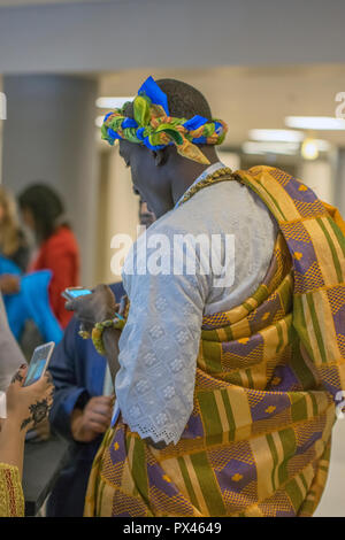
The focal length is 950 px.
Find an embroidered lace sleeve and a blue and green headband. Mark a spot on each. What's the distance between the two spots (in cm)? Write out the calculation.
Embroidered lace sleeve: pixel (159, 353), depth ~ 198.8 cm
Blue and green headband: pixel (162, 125), depth ~ 208.2 cm
Gap across the image ~ 48.9 cm
Depth gap = 208.2 - 198.8 = 9.4 cm
Distance = sqrt(gap across the image**2 + depth gap**2) = sqrt(48.9**2 + 9.4**2) = 49.8 cm
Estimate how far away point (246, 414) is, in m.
2.098
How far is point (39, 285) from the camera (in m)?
3.446
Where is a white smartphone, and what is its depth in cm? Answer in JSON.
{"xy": [39, 363], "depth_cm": 215.7}
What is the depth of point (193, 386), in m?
2.020
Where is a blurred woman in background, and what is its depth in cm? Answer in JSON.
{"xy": [52, 243], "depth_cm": 454.3}
